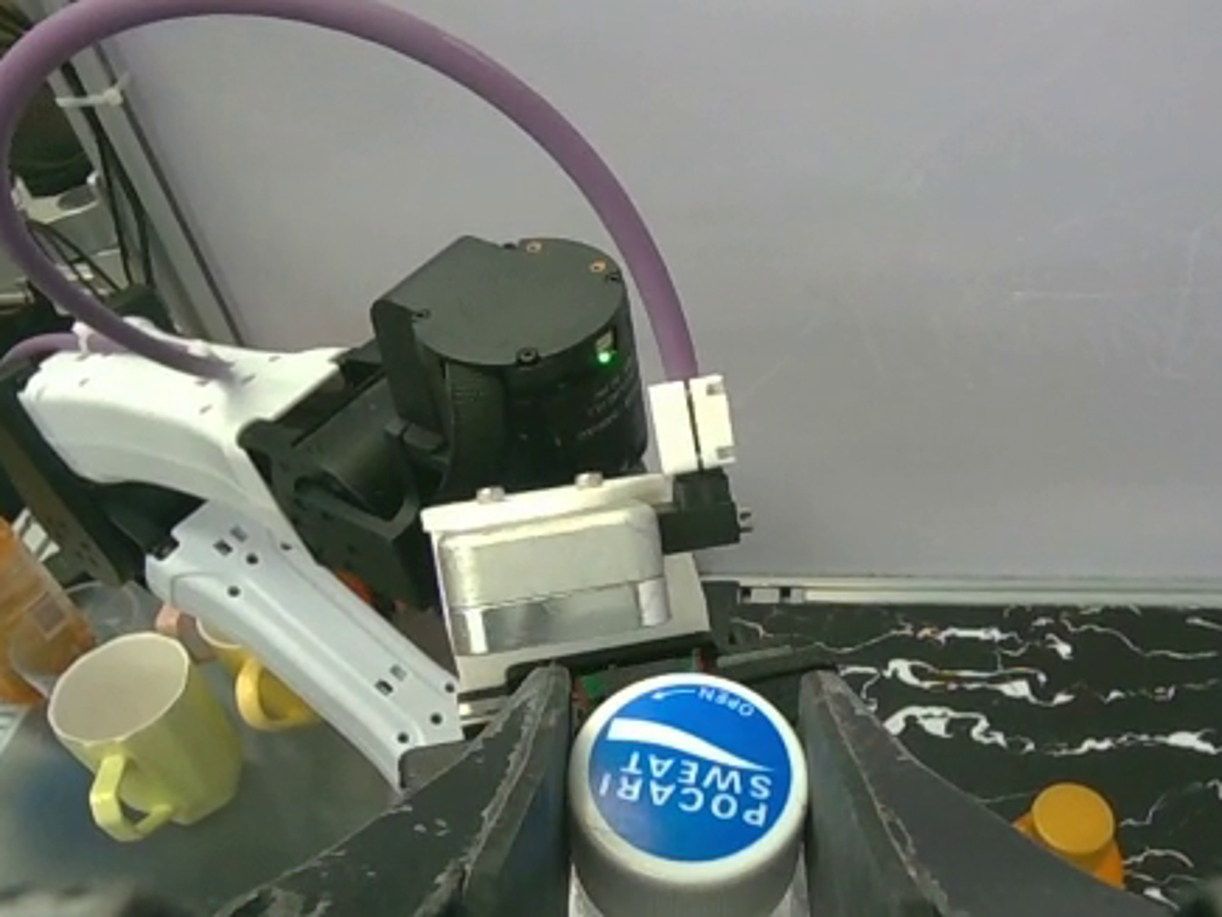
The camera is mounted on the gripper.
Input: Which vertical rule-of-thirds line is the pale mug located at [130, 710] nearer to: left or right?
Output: left
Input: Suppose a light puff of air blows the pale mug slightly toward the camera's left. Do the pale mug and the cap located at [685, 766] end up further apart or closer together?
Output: further apart
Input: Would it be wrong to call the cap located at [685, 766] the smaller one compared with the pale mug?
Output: no
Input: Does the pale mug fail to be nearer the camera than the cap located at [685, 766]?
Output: yes
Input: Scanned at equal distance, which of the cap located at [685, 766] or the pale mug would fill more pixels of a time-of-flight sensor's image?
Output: the pale mug
